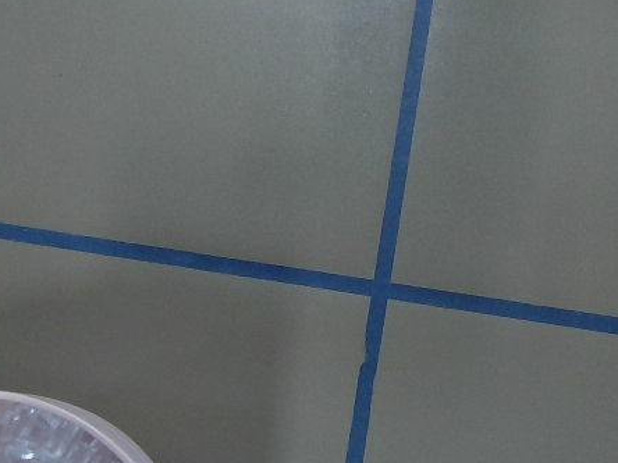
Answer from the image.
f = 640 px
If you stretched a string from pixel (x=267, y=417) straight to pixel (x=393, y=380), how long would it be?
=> roughly 3.1 in
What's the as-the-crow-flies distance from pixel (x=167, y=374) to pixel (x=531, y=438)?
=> 8.6 in
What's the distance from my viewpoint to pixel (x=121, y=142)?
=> 15.8 in or so.
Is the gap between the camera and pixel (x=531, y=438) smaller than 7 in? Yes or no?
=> no
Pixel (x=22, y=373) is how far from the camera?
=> Somewhere near 15.3 in.
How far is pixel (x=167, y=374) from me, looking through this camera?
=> Maybe 15.2 in.
